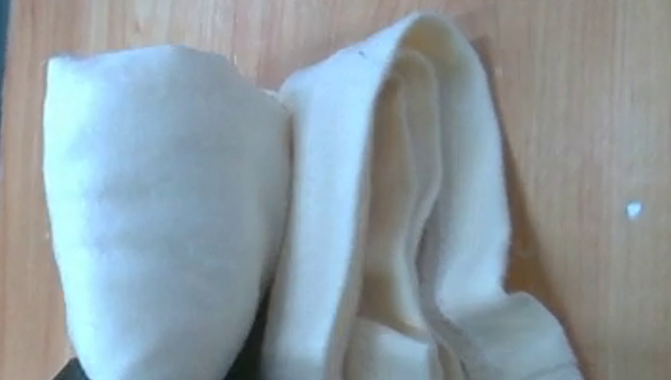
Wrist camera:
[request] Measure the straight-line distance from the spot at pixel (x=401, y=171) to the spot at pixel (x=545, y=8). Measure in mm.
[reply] 31 mm
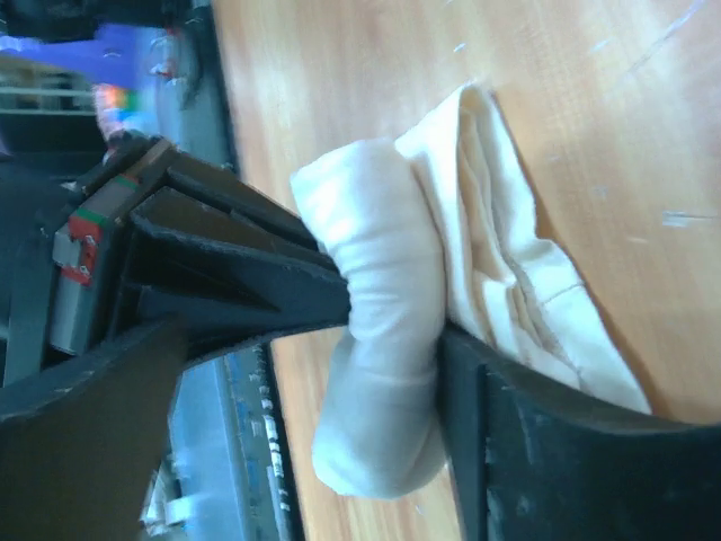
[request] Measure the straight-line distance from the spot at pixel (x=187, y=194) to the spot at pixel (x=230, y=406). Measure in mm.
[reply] 345 mm
